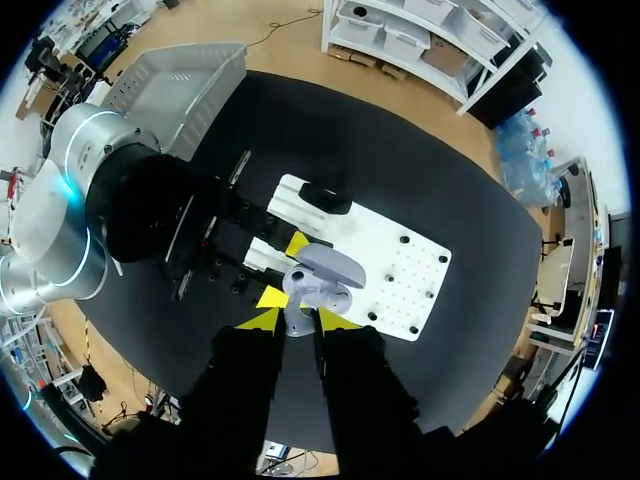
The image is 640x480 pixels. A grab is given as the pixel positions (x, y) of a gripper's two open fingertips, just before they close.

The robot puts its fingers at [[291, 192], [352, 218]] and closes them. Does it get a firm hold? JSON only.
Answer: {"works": true}

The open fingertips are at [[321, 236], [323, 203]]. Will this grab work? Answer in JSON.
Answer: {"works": false, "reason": "finger_hits_object"}

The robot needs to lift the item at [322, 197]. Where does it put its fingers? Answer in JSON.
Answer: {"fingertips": [[316, 217], [330, 186]]}

